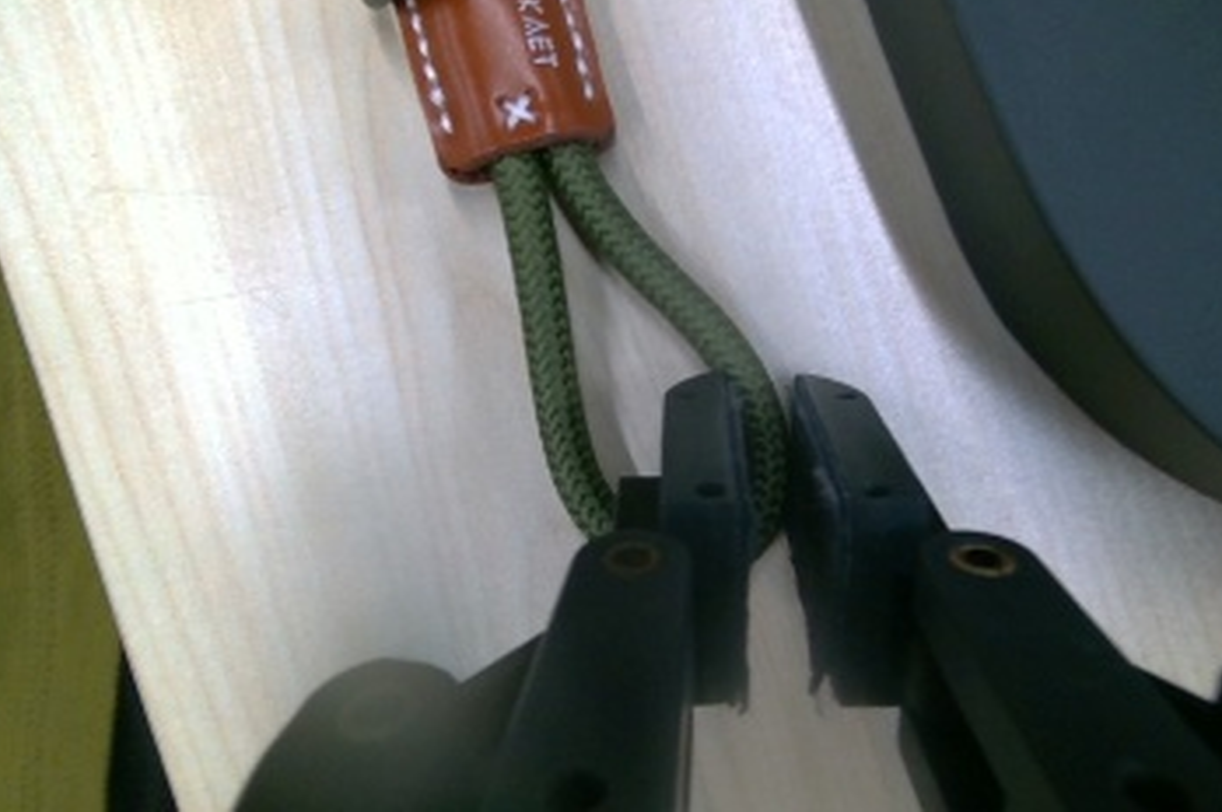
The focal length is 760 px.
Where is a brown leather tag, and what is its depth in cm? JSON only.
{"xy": [495, 26], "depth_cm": 10.2}
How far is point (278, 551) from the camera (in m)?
0.117
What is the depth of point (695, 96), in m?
0.111
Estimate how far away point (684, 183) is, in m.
0.111
